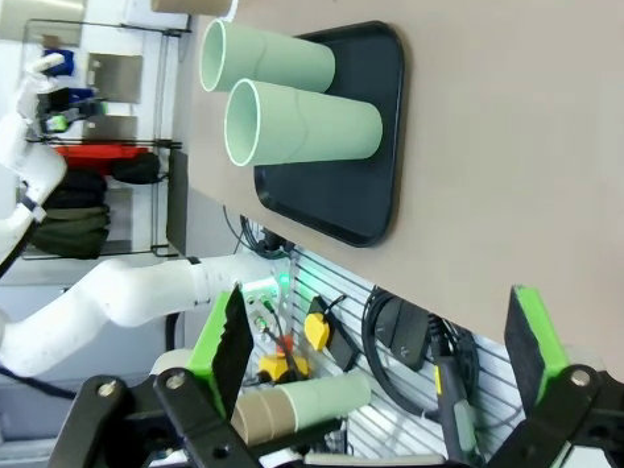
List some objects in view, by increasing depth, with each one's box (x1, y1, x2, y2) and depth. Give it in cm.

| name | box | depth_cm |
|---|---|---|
| light green cup | [224, 79, 383, 166] | 43.3 |
| light green cup | [199, 18, 335, 92] | 52.0 |
| black tray | [255, 21, 405, 248] | 58.8 |
| brown cardboard cup | [231, 389, 296, 446] | 65.0 |
| yellow plug | [303, 312, 331, 351] | 85.2 |
| yellow plug | [259, 355, 310, 382] | 91.8 |
| black backpack | [44, 169, 107, 210] | 348.7 |
| red bag | [55, 144, 148, 175] | 357.7 |
| black backpack | [111, 152, 166, 185] | 380.3 |

